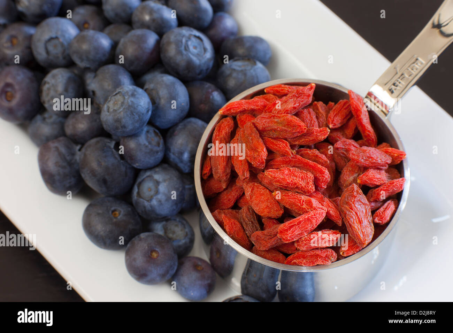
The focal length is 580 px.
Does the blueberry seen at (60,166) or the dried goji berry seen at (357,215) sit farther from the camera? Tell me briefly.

The blueberry.

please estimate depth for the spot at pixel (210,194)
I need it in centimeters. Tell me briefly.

About 16.1 cm.

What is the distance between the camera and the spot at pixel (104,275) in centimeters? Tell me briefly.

It's about 16.5 cm away.

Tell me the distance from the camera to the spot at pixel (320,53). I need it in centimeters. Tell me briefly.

Depth: 19.0 cm.

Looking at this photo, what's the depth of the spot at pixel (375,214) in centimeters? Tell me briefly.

Around 14.9 cm.

